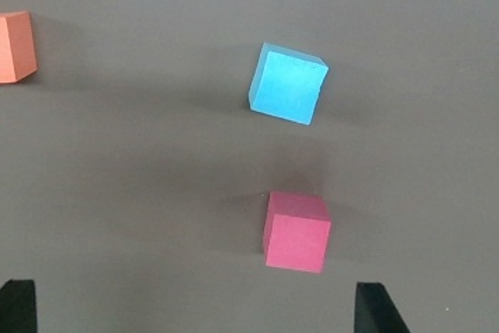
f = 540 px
Locate a red cube with one point.
=> (x=295, y=231)
